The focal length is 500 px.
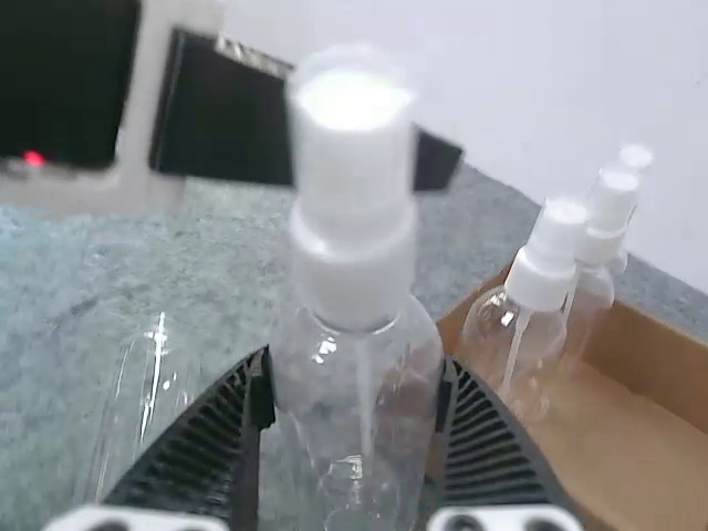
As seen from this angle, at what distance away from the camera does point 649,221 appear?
0.441m

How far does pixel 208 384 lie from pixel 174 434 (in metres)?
0.175

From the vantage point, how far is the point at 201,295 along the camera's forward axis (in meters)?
0.312

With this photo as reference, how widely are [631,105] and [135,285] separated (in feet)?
1.356

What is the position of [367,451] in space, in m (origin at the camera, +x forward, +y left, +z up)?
(0.120, -0.001, -0.045)

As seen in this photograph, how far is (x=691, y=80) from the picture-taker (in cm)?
38.7

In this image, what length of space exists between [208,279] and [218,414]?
238 mm

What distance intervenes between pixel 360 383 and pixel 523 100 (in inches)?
18.05

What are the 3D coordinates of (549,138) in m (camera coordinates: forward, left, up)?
(0.488, -0.180, 0.124)

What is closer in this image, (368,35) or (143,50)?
(143,50)

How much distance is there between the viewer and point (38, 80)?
0.243 feet

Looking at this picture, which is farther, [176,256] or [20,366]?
[176,256]

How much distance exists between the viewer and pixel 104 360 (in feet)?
0.856

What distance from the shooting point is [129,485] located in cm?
8.1

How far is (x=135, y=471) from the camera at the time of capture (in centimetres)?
8.4

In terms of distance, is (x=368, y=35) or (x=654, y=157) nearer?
(x=654, y=157)

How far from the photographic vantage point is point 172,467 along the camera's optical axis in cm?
8.6

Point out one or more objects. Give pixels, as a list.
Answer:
- clear uncapped bottle (133, 397)
